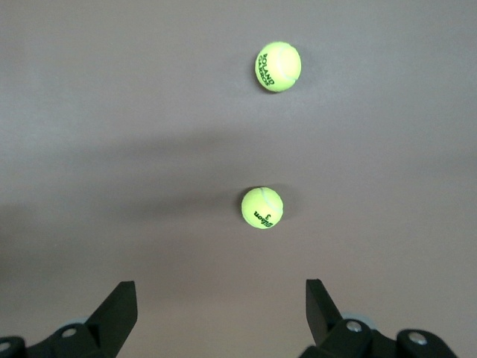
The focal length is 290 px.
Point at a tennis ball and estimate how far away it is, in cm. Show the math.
Position in the image: (277, 63)
Edges: (278, 42), (278, 91)
Size in pixels = 91 - 42 = 49 px
Real size ≈ 6.6 cm
Depth = focal length × real size / size in pixels = 290 × 6.6 / 49 = 39.1 cm
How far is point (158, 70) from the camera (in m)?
0.46
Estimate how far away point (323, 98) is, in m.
0.47
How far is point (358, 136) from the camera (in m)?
0.48
